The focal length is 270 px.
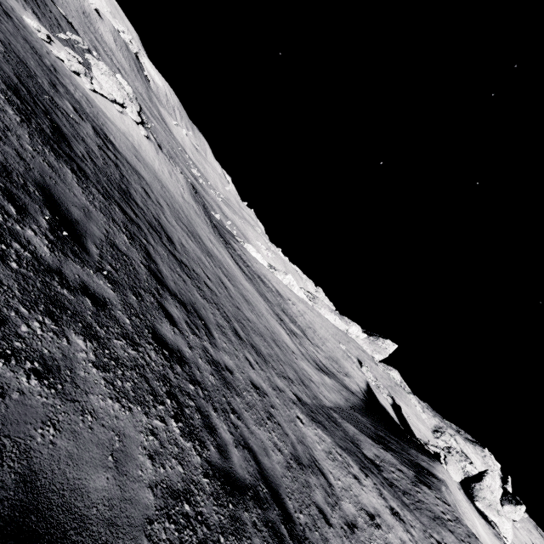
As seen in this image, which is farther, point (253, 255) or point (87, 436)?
point (253, 255)

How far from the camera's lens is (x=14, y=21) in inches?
437

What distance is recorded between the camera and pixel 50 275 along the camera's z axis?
9.95 ft

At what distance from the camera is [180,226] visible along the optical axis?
12750 mm

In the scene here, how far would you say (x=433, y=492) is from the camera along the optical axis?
45.5 feet

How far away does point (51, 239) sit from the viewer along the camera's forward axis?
3.46 meters

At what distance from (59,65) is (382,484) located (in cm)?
2333

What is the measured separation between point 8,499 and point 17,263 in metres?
2.07

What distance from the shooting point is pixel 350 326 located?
46.7m

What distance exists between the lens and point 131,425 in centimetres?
277

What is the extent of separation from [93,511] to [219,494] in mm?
1917

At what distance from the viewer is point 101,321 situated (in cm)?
336

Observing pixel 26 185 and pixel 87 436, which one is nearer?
pixel 87 436

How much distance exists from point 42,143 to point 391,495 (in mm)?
15505

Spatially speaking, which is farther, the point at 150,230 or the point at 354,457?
the point at 354,457

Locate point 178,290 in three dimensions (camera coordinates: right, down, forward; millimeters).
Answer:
(-2415, 474, 7059)

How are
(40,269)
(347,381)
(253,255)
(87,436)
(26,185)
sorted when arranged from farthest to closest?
(253,255) > (347,381) > (26,185) > (40,269) > (87,436)

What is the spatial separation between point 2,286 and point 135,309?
2.01 meters

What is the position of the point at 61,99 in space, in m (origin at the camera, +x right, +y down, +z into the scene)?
(-6.86, -5.64, 8.88)

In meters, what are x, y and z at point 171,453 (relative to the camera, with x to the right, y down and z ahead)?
(-1.13, 2.04, 3.06)

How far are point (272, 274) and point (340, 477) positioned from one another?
2876 centimetres

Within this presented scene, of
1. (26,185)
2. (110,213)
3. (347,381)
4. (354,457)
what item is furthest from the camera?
(347,381)

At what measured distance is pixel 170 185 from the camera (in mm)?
16922
